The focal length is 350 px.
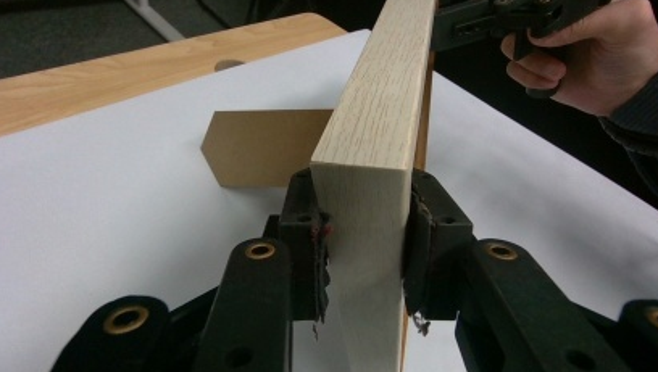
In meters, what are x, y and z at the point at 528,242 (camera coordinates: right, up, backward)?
(0.197, -0.056, -0.346)

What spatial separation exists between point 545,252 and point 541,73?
0.177m

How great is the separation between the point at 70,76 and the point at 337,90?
11.28 inches

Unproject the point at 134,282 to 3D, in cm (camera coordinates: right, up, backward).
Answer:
(-12.5, -6.2, -22.3)

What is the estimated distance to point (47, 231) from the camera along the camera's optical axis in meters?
0.228

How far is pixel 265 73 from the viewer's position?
41.5 centimetres

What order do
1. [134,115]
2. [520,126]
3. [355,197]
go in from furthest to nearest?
[520,126], [134,115], [355,197]

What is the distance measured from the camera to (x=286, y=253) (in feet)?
0.232

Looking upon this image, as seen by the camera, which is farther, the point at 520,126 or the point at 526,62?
the point at 520,126

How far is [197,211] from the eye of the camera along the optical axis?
269 millimetres

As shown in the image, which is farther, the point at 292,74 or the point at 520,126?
the point at 520,126

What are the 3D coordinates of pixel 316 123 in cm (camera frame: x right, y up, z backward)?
(-0.9, 4.7, -26.0)

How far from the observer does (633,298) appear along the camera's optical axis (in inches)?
13.12

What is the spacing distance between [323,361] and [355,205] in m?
0.178

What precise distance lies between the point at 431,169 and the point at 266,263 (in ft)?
1.103

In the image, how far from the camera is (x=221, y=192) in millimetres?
287

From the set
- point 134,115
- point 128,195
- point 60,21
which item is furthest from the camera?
point 60,21

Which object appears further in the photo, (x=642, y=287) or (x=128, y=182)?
(x=642, y=287)

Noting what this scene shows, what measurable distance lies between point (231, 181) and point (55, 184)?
0.407 feet

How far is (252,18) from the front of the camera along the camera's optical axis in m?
1.537

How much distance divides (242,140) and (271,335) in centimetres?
23.6

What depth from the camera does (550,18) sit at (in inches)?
8.76

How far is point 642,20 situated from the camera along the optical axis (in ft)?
0.744
